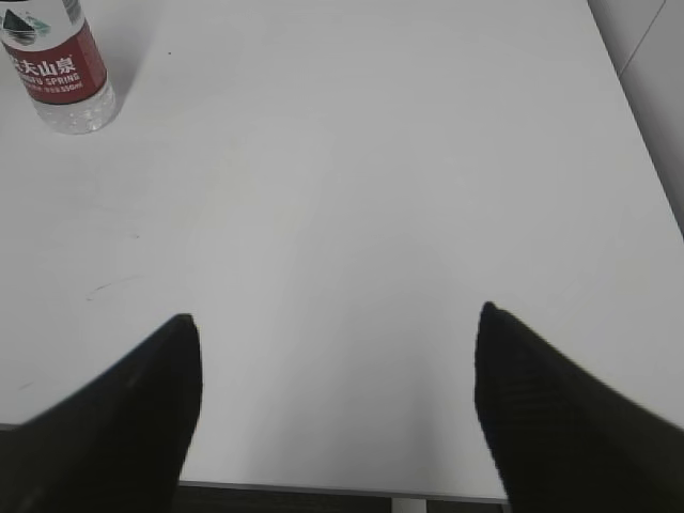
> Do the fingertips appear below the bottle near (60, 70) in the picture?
yes
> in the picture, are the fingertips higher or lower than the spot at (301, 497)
higher
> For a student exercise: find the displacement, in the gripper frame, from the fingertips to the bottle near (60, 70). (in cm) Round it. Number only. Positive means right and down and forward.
-19, -3, 28
